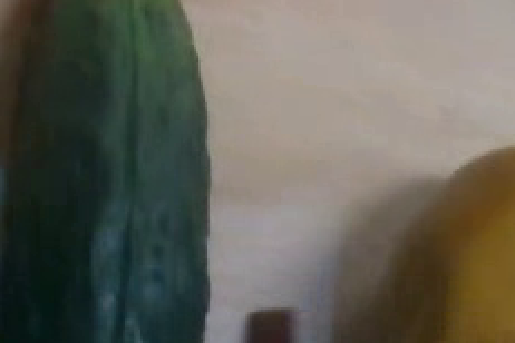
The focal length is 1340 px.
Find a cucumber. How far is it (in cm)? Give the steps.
Location: (99, 310)
Opposite edges: (2, 209), (206, 228)
Apparent size = sqrt((206 - 2)**2 + (228 - 209)**2) = 205 px
Actual size ~ 3.9 cm
Distance = focal length * actual size / apparent size = 1340 * 3.9 / 205 = 25.5 cm
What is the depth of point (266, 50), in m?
0.30
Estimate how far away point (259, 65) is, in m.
0.30
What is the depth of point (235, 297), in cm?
28.4
